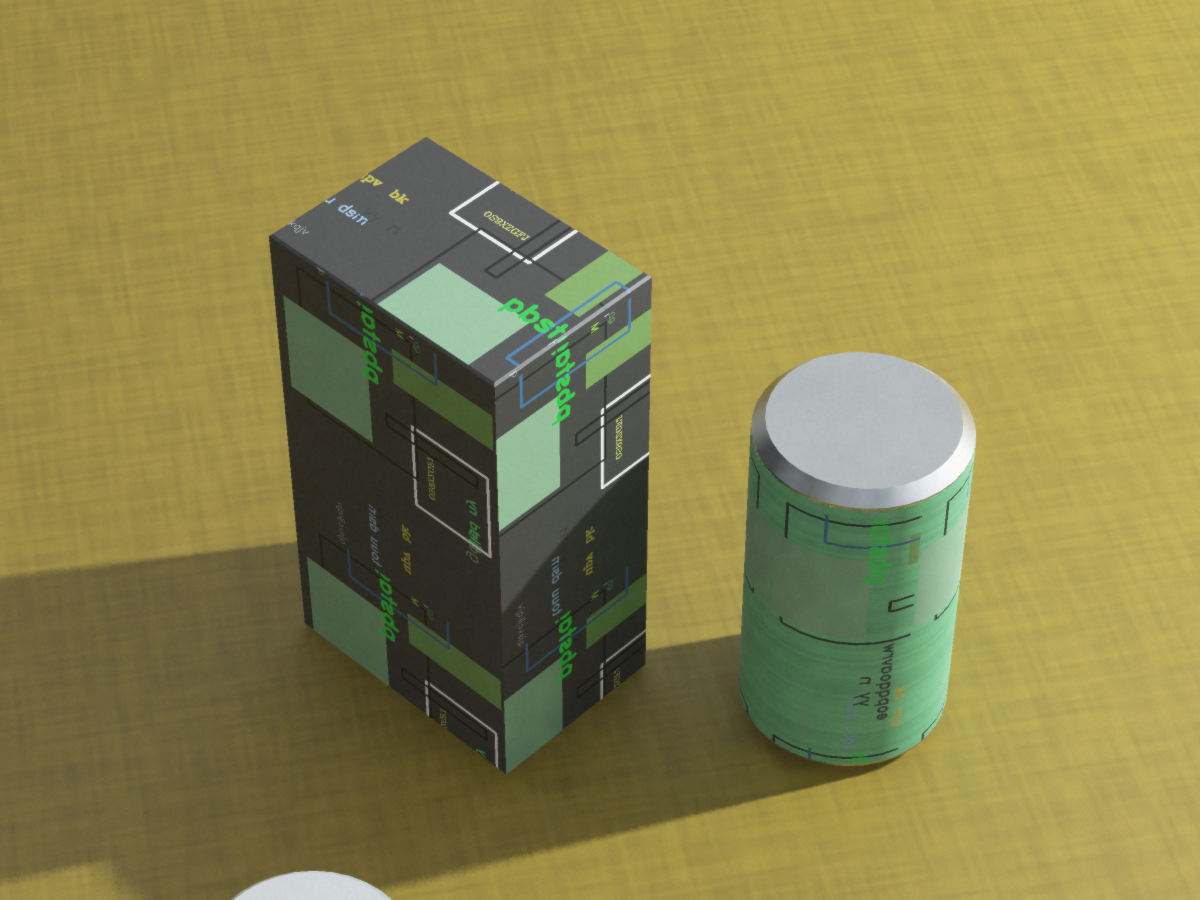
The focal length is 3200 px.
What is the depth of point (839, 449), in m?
0.930
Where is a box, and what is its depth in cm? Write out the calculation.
Pixel: (467, 446)
Edges: (450, 152), (508, 772)
Apparent span = sqrt((508 - 450)^2 + (772 - 152)^2) = 623 px
Physical span: about 19.5 cm
Depth = focal length * physical span / apparent span = 3200 * 19.5 / 623 = 100.2 cm
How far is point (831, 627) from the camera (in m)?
0.955
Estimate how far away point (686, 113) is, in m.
1.237
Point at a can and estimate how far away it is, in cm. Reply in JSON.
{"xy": [853, 556], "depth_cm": 93.2}
